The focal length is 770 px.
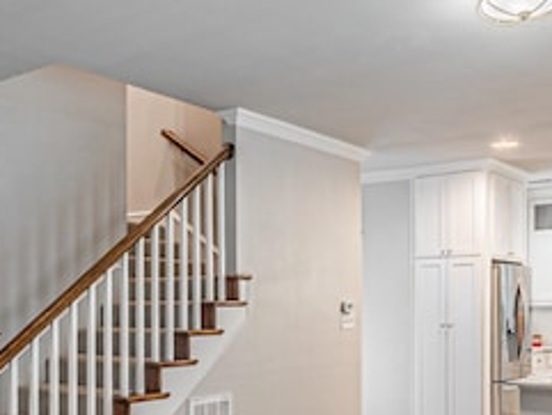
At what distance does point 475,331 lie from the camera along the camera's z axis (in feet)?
22.6

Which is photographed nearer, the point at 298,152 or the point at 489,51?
the point at 489,51

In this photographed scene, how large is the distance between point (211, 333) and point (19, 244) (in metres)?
1.37

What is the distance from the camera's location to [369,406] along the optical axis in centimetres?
747

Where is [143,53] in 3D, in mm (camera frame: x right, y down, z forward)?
(-678, -757, 4019)

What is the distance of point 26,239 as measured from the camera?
4.93 metres

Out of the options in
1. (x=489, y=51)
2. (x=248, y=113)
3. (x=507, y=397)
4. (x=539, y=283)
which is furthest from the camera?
(x=539, y=283)

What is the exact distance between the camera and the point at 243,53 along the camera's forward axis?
4.06m

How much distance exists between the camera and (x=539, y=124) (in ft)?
18.9

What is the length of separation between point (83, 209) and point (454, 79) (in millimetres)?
2555

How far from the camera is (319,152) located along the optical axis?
594 cm

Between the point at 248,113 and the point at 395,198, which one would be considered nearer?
the point at 248,113

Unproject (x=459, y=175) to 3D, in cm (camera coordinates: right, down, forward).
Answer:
(162, -26, 714)

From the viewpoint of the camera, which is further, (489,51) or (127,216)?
(127,216)

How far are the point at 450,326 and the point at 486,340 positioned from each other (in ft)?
1.17

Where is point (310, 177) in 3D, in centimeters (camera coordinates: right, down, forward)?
(24, -20, 584)

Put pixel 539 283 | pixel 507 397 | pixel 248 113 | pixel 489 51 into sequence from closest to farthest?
pixel 489 51, pixel 248 113, pixel 507 397, pixel 539 283

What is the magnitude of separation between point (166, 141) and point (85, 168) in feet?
3.89

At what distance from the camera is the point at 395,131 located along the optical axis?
19.3ft

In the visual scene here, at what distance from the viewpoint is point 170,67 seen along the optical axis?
167 inches

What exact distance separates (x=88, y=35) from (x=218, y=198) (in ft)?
5.26

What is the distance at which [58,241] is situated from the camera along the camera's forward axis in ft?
16.9

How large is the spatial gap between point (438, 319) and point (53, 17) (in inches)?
186
